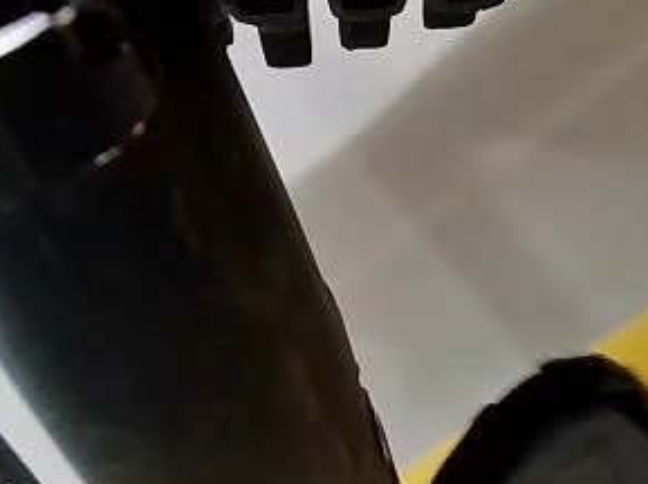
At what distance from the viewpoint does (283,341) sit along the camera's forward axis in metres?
0.06

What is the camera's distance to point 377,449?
76mm

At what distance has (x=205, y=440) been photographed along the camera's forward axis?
6.1 cm

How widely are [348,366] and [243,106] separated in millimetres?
29

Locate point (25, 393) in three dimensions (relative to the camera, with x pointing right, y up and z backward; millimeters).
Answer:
(-27, -14, -61)

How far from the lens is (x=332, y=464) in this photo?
6.9cm

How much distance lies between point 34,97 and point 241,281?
0.02 metres

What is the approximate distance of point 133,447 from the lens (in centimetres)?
6.1

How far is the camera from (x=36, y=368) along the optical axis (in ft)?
0.19

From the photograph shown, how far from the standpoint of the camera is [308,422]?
2.56 inches

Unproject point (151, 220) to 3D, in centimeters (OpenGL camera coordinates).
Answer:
(-1.3, 0.2, -5.2)

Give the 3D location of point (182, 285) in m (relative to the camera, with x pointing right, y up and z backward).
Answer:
(-0.012, -0.004, -0.055)

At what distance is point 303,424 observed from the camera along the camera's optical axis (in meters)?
0.07

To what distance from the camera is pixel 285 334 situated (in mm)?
62
